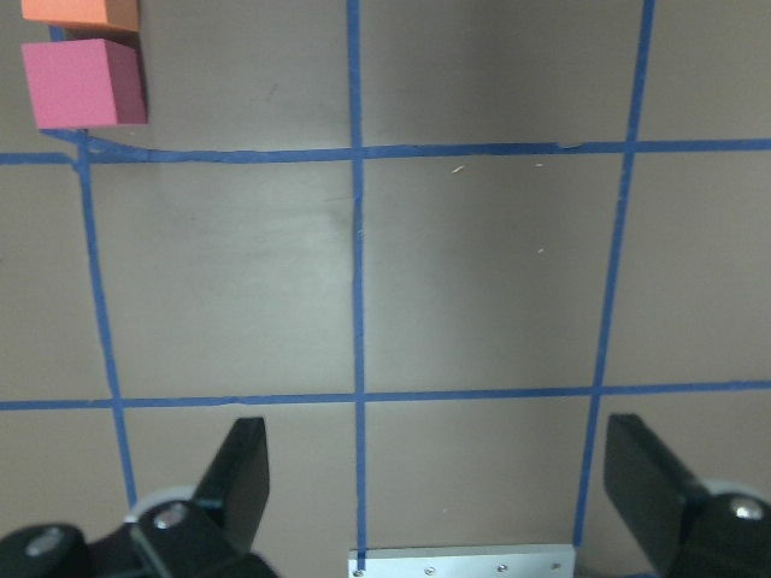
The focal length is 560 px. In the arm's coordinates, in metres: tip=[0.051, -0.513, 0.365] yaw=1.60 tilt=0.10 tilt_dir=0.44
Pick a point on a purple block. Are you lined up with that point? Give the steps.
Purple block: at (84, 83)
Going straight down, the gripper lands at: (400, 211)
Error right in the image ≈ -0.230 m
Error up in the image ≈ 0.110 m
Image right, in the arm's axes = (cos(yaw), sin(yaw)) = (cos(1.60), sin(1.60)) = (-0.029, 1.000)
Image up, in the arm's axes = (-sin(yaw), cos(yaw)) = (-1.000, -0.029)
Move = error right × image right + error up × image up = -0.230 × (-0.029, 1.000) + 0.110 × (-1.000, -0.029) = (-0.103, -0.233) m
Target = tip + move = (0.051, -0.513) + (-0.103, -0.233) = (-0.052, -0.746) m
Distance to move = √((-0.103)² + (-0.233)²) = 0.255 m
Lined up (within 0.02 m)? 0.255 ≥ 0.02, so no
